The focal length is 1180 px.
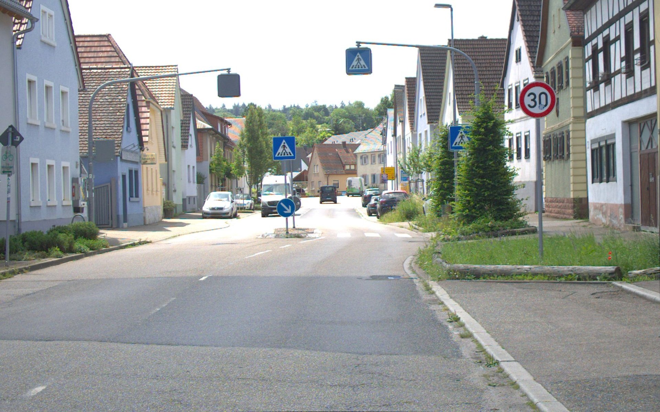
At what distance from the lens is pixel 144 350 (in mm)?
11173

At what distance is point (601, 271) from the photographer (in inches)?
678

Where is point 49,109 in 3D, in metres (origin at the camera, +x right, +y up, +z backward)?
(-8.68, 2.86, -36.77)

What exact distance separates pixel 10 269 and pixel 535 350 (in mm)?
13033

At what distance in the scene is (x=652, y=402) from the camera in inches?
320

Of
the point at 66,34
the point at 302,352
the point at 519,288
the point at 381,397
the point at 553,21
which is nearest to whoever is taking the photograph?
the point at 381,397

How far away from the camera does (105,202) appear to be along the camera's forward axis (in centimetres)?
4212

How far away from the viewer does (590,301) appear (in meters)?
14.8

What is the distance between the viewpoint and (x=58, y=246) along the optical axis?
90.6ft

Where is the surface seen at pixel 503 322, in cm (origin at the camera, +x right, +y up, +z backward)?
(196, -134, -1310)

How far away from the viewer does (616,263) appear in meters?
17.5

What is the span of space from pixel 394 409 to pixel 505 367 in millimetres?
2190

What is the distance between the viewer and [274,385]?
9139 mm

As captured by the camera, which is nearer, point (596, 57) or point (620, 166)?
point (620, 166)

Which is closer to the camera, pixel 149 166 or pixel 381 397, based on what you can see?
pixel 381 397

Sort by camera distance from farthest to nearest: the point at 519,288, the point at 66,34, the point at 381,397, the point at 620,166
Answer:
the point at 66,34
the point at 620,166
the point at 519,288
the point at 381,397

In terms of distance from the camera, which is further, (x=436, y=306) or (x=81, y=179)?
(x=81, y=179)

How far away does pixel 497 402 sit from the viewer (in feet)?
28.2

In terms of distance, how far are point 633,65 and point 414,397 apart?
25136 mm

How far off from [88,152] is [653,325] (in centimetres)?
3189

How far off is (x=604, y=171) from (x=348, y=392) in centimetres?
3006

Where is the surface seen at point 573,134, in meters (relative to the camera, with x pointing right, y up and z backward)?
(9.09, 2.50, -43.63)

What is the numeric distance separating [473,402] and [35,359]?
4223 millimetres
